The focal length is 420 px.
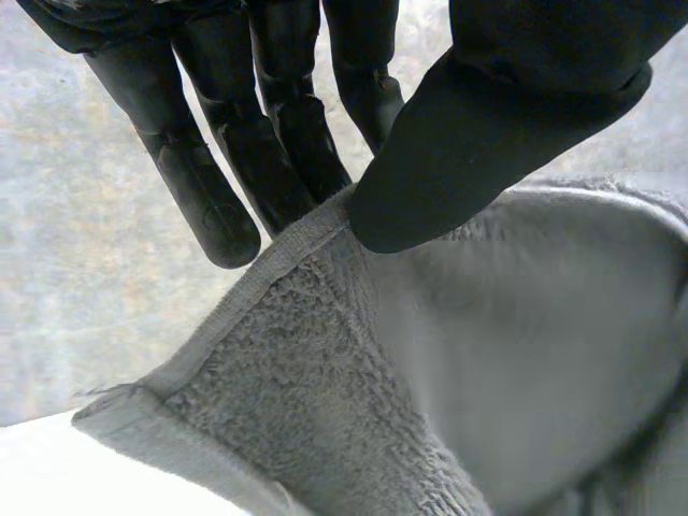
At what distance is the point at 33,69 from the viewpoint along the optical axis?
0.584 metres

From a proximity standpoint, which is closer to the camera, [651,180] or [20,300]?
[20,300]

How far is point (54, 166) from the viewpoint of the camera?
0.603m

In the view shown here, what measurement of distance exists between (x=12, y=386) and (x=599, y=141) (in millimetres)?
1148

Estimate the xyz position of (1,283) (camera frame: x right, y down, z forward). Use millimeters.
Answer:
(-494, 31, 601)

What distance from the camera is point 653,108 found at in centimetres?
90.2

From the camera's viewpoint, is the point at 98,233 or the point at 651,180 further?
the point at 651,180

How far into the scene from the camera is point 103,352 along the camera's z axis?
2.140 ft

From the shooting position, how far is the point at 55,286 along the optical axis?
62.2 cm

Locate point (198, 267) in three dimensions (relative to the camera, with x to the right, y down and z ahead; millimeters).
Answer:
(-236, 9, 679)

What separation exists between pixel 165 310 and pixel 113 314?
0.245ft

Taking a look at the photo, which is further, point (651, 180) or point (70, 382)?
point (651, 180)

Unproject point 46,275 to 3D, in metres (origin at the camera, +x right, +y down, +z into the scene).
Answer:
(-0.440, 0.021, 0.617)

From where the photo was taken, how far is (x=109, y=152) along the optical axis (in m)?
0.622

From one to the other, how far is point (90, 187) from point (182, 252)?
0.521 ft

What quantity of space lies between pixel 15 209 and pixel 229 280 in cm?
31.5

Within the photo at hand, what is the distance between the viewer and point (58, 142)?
0.602 m

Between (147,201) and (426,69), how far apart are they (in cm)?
53.0

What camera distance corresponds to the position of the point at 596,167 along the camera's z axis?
2.949 feet

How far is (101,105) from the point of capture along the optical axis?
2.008ft

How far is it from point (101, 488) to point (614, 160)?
3.531 ft
